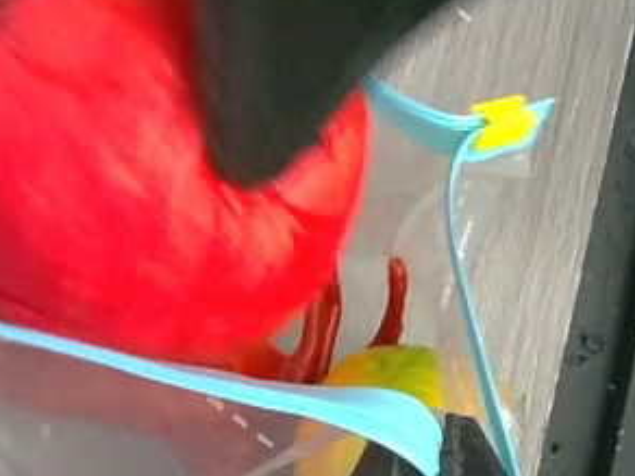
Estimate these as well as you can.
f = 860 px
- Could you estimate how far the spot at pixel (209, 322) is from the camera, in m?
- 0.136 meters
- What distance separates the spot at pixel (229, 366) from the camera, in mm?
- 147 millimeters
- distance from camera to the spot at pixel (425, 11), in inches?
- 5.0 inches
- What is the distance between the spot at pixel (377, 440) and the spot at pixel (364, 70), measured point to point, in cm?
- 5.4 centimeters
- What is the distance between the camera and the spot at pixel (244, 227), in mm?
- 132 millimeters
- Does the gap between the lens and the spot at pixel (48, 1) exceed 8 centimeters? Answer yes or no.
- yes
